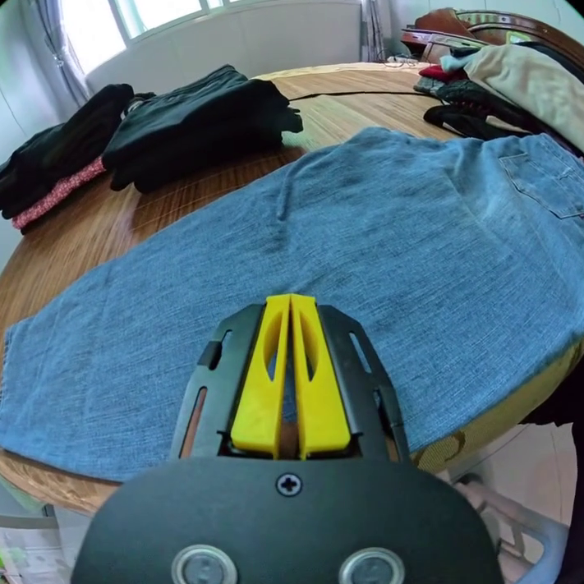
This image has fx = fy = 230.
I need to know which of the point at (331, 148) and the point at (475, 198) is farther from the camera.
the point at (331, 148)
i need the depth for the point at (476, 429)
around 5.8 inches
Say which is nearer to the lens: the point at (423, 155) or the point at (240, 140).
the point at (423, 155)
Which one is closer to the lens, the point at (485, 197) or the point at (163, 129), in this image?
the point at (485, 197)
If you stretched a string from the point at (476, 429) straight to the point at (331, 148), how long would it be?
around 15.6 inches
